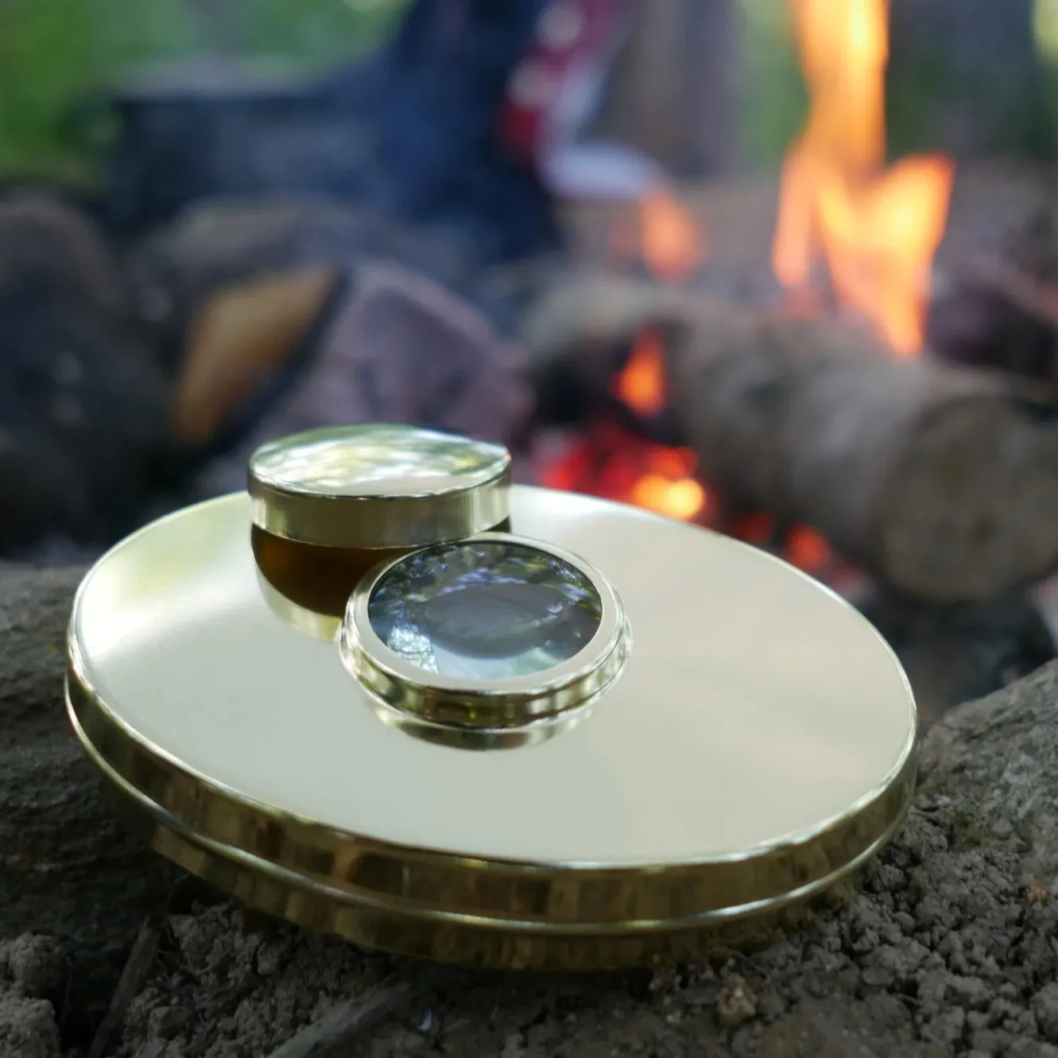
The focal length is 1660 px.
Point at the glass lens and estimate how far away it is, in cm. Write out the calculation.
Pixel: (485, 610)
Endpoints: (368, 608), (601, 613)
Span in the image = sqrt((601 - 368)**2 + (613 - 608)**2) = 233 px
Actual span ~ 3.1 cm
Distance = focal length * actual span / span in the image = 1660 * 3.1 / 233 = 22.1 cm
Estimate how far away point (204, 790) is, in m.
0.193
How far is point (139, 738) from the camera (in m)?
0.200
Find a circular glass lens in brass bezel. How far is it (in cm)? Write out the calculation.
Pixel: (486, 692)
Endpoints: (342, 662), (629, 649)
Span in the image = sqrt((629 - 342)**2 + (662 - 649)**2) = 287 px
Actual span ~ 3.5 cm
Distance = focal length * actual span / span in the image = 1660 * 3.5 / 287 = 20.2 cm
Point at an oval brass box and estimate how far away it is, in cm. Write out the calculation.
Pixel: (517, 804)
Endpoints: (73, 722), (911, 773)
Span in the image = sqrt((911 - 73)**2 + (773 - 722)**2) = 840 px
Actual span ~ 10.0 cm
Distance = focal length * actual span / span in the image = 1660 * 10.0 / 840 = 19.8 cm
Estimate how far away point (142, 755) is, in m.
0.199
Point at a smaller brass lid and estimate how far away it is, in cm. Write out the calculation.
Pixel: (377, 486)
Endpoints: (249, 486), (509, 485)
Span in the image = sqrt((509 - 249)**2 + (486 - 485)**2) = 260 px
Actual span ~ 3.8 cm
Distance = focal length * actual span / span in the image = 1660 * 3.8 / 260 = 24.3 cm
